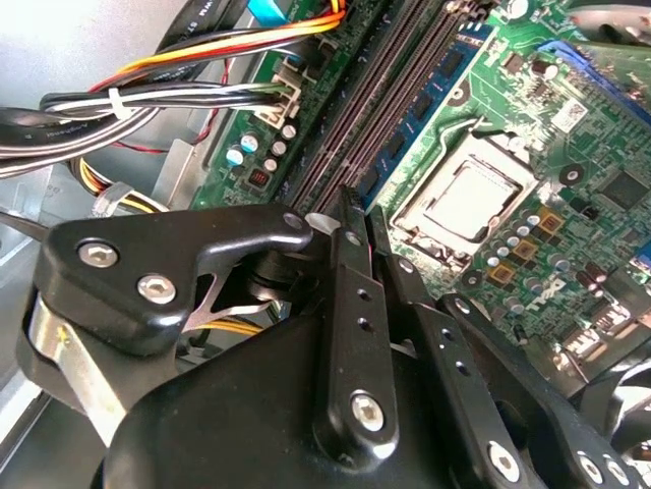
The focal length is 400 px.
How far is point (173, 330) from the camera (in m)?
0.071
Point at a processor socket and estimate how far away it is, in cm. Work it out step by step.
Pixel: (471, 193)
Endpoints: (419, 247), (509, 151)
Size in pixels = sqrt((509 - 419)^2 + (247 - 151)^2) = 132 px
Physical size ≈ 6.4 cm
Distance from the camera = focal length * physical size / size in pixels = 400 * 6.4 / 132 = 19.4 cm
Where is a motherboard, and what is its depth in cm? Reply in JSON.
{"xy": [502, 157], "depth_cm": 18.9}
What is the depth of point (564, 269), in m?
0.221
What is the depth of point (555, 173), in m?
0.198
